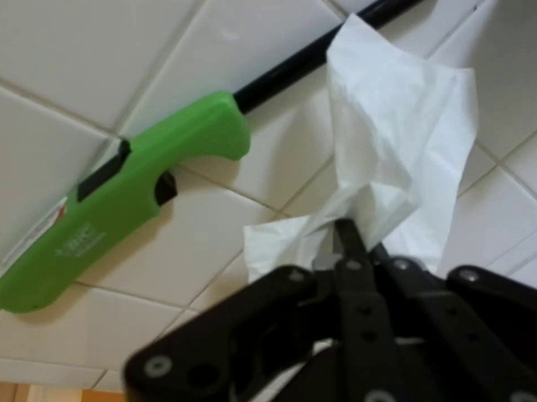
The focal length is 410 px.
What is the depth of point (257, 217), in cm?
26.2
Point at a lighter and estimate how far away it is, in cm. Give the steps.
Location: (196, 125)
Edge pixels: (93, 172), (137, 229)
Size in pixels = √((137 - 93)² + (229 - 172)²) = 72 px
Real size ≈ 3.6 cm
Distance = focal length · real size / size in pixels = 410 · 3.6 / 72 = 20.5 cm
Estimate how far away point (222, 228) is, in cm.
26.1
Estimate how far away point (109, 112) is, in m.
0.193
